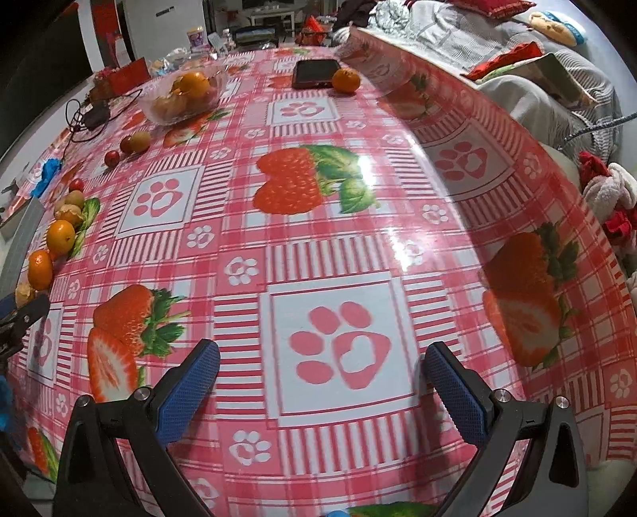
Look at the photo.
the black phone @ (314, 73) range from camera: 0.27 metres
the lone mandarin @ (345, 80)-the bowl @ (182, 98) closer to camera: the bowl
depth reading for the spot at (354, 202): 0.16 metres
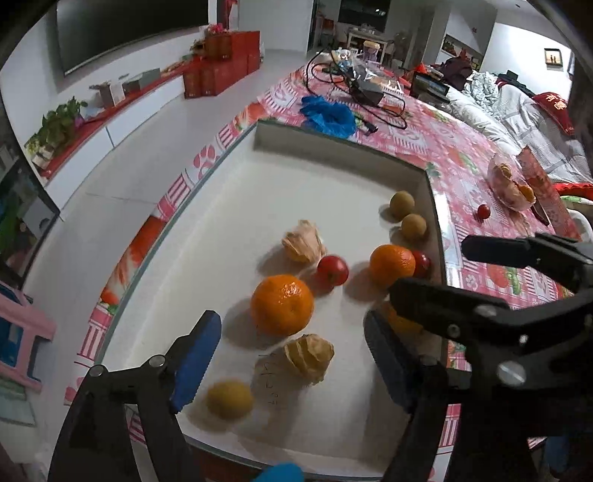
the white tray @ (298, 178) range from camera: 0.24 metres
the spot at (242, 275)-the husked fruit @ (309, 356) closer to camera: the husked fruit @ (309, 356)
depth reading for the spot at (454, 276): 0.19 metres
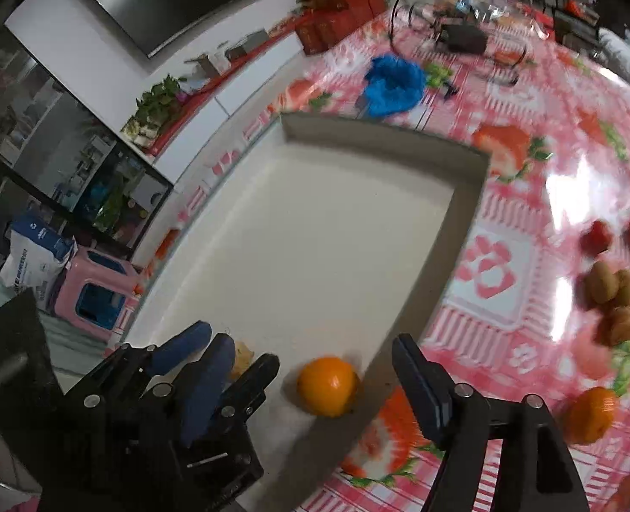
the pink-patterned desk @ (502, 249) range from camera: 0.15 metres
the spot at (228, 53)-the spot at (316, 163) closer to camera: the spot at (316, 163)
depth reading for the spot at (191, 157): 1.34 metres
